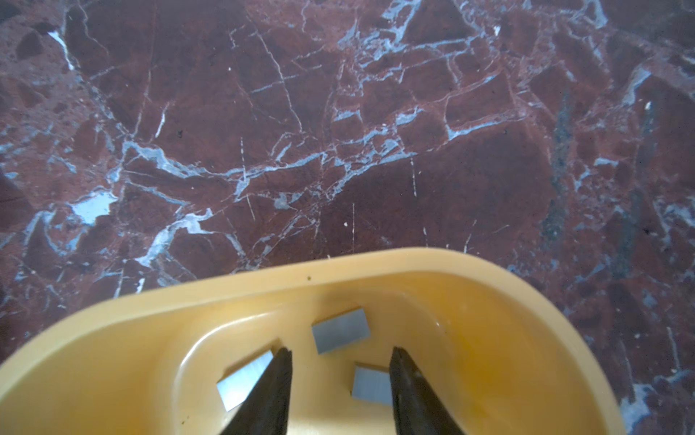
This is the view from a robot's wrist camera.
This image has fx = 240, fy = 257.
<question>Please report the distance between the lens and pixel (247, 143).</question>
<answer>13.7 centimetres.</answer>
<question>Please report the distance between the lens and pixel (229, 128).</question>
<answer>13.7 centimetres.</answer>
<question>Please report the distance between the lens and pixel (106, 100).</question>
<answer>13.7 centimetres.</answer>
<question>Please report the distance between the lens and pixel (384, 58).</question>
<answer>14.8 centimetres.</answer>
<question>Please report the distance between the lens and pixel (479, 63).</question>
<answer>15.1 centimetres.</answer>
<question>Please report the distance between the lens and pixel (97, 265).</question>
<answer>12.4 centimetres.</answer>
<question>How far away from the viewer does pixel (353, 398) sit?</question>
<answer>11.7 centimetres.</answer>
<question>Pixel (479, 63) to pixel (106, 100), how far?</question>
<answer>21.8 centimetres.</answer>
